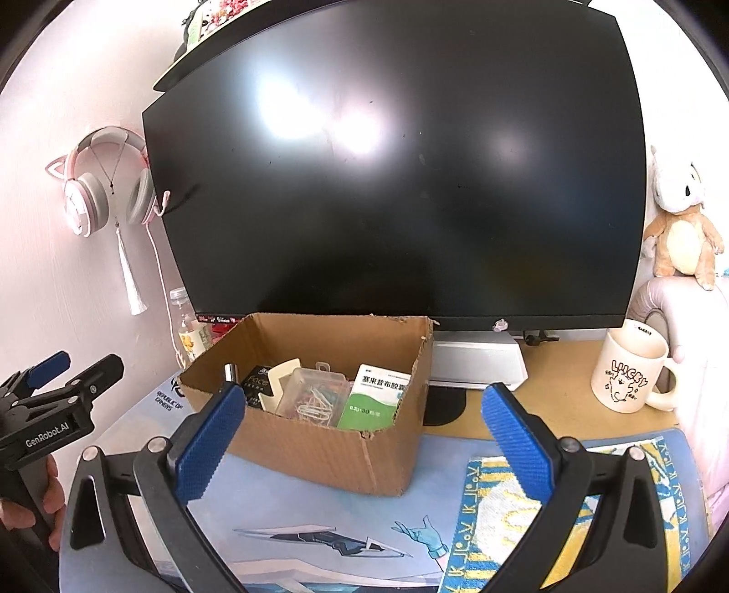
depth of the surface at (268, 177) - 26 cm
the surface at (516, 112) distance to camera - 17 cm
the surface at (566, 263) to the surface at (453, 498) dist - 25 cm
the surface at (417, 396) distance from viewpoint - 22 cm
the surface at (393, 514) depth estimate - 19 cm
